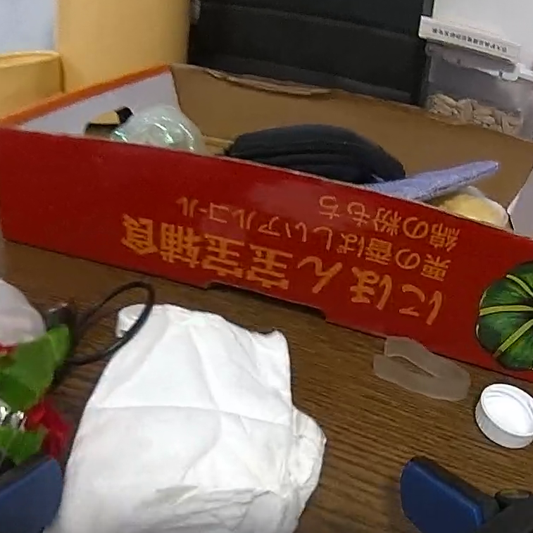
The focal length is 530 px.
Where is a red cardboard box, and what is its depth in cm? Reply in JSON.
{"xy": [527, 306], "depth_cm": 20.1}
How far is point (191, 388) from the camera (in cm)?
15.0
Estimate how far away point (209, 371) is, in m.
0.156
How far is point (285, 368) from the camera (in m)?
0.168
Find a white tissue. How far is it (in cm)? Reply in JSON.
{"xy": [194, 465], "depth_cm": 12.9}
